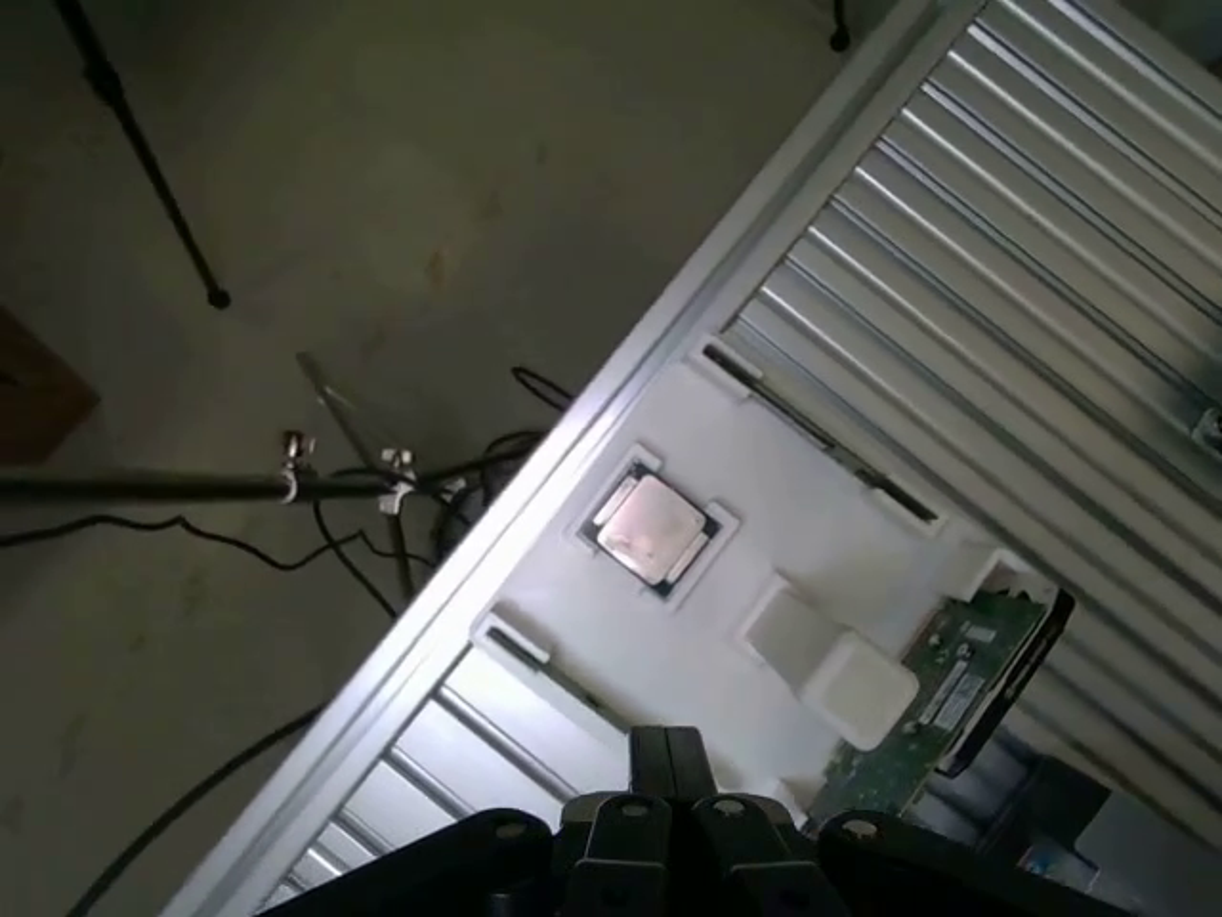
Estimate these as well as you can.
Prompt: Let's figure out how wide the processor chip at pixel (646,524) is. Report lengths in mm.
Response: To grasp the processor chip at pixel (646,524), the gripper must open about 49 mm.

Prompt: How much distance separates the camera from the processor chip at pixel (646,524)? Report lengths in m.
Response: Seen from the camera, the processor chip at pixel (646,524) lies at a depth of 0.358 m.

